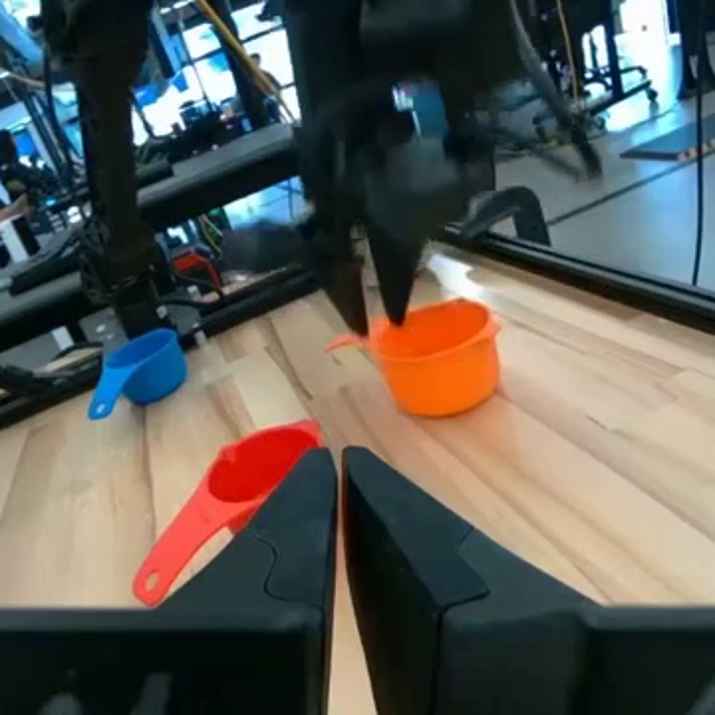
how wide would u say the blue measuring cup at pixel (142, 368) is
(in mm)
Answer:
I'd put it at 88 mm.
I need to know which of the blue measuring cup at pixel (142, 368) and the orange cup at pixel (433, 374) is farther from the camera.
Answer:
The blue measuring cup is the farther one.
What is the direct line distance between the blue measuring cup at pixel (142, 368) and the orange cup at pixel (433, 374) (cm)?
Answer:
31.0 cm
